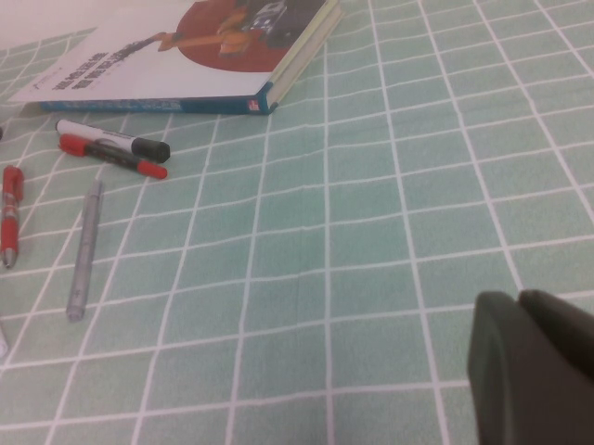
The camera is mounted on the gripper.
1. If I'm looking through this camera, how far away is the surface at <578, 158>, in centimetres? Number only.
33.5
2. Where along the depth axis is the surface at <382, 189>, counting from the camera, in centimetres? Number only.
36.1
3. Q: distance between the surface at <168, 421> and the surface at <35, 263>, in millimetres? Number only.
180
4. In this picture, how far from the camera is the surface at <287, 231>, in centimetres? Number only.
35.4
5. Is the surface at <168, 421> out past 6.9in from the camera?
Yep
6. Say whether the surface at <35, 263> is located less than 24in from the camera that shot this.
Yep
